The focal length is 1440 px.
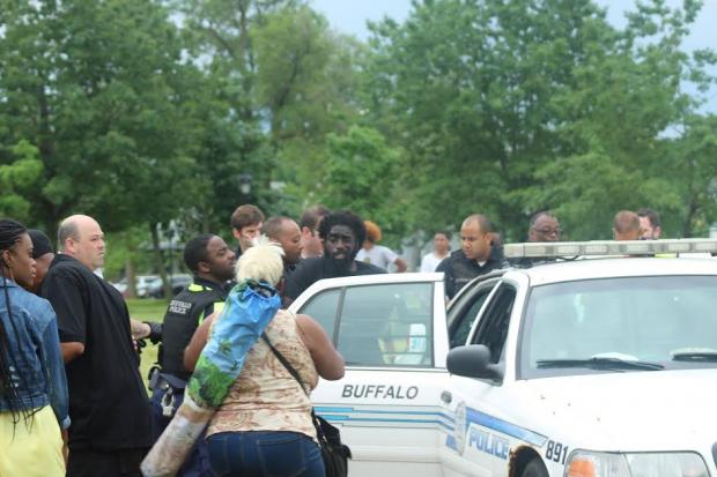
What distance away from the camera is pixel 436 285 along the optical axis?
27.8 ft

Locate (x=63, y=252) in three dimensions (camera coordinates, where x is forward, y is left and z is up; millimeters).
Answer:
(7234, 1487, -70)

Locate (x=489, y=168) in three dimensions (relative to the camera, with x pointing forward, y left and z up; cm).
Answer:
(5312, -485, 261)

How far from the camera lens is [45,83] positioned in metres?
51.0

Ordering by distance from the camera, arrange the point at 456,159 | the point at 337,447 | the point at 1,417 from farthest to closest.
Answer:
the point at 456,159 > the point at 337,447 > the point at 1,417

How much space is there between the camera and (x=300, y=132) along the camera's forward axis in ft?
236

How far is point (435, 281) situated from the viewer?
27.9ft

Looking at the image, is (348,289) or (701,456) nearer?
(701,456)

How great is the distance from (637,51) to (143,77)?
19.2 metres

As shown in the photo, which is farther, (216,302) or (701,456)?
(216,302)

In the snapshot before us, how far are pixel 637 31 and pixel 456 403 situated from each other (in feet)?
126

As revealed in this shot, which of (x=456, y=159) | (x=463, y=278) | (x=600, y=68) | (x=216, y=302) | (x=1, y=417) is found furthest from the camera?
(x=456, y=159)

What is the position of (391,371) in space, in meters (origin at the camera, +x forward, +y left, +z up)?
(8.27, -0.19, -0.77)

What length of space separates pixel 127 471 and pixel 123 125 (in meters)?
45.5

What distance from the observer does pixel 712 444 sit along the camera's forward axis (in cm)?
579

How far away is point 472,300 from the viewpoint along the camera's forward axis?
869cm

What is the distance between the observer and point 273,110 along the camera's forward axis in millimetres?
72750

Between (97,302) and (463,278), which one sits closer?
(97,302)

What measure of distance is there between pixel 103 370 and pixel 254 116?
62630 mm

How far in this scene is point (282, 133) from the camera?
236ft

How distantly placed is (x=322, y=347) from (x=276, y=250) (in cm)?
47

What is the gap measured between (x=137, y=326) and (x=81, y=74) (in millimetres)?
45257

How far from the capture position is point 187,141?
5475cm
